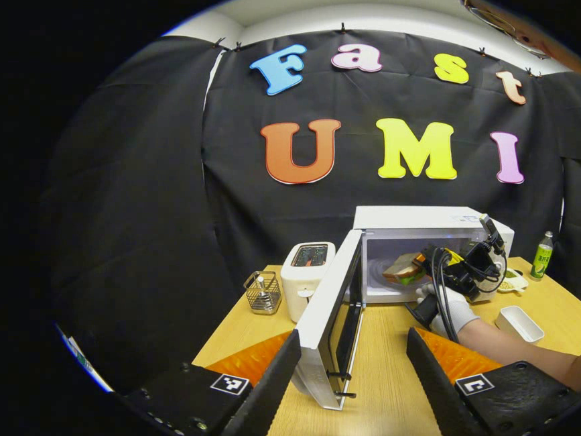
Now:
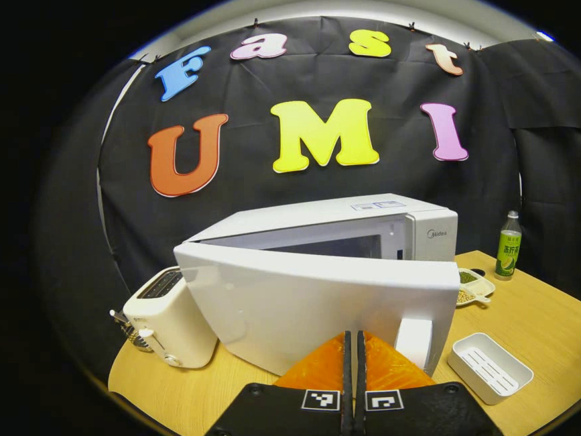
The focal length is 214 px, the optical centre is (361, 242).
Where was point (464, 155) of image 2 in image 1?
[520, 179]
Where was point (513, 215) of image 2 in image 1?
[549, 234]
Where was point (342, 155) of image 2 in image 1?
[430, 170]
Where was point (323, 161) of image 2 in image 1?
[416, 173]
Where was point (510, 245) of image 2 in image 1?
[543, 255]
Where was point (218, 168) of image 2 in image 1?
[333, 166]
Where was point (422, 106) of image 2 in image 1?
[492, 135]
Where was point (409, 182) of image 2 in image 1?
[477, 197]
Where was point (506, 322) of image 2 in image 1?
[532, 306]
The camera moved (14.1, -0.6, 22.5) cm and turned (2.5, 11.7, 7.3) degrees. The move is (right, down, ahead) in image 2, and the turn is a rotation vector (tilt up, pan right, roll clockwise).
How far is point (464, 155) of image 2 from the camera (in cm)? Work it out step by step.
Match in image 1: (520, 179)
Lens distortion: too large to triangulate
Estimated depth ≈ 73.0 cm
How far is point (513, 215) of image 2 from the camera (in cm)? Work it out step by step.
Match in image 1: (549, 234)
Lens distortion: too large to triangulate
Estimated depth ≈ 44.4 cm
